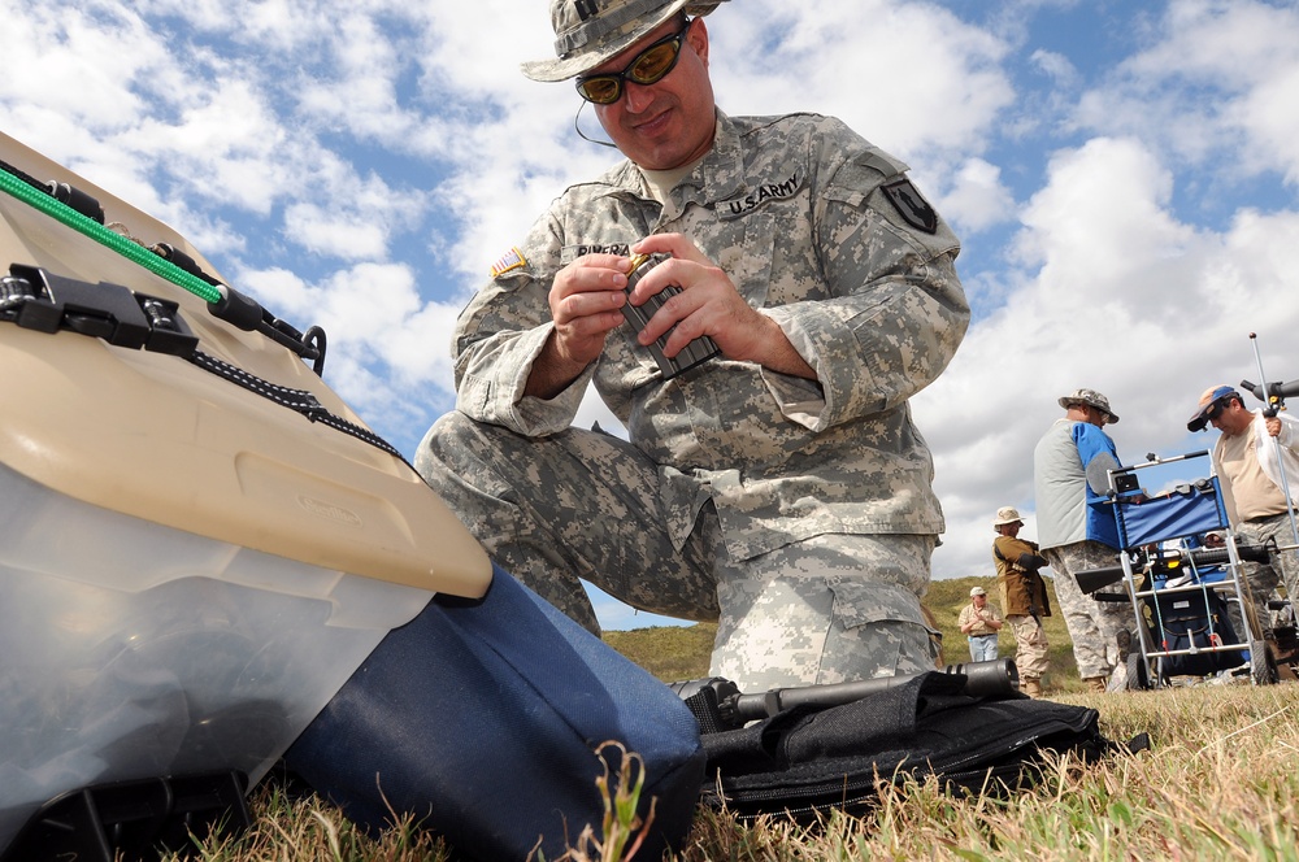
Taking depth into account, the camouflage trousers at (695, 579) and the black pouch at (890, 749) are 0.60 m apart.
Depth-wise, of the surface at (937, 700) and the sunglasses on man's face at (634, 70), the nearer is the surface at (937, 700).
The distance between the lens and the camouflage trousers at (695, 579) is 1.95 m.
